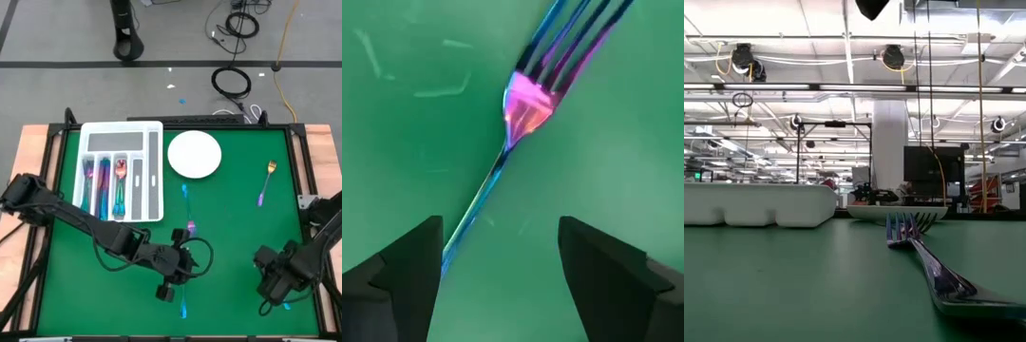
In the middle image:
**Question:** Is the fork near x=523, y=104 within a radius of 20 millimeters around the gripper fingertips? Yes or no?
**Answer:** no

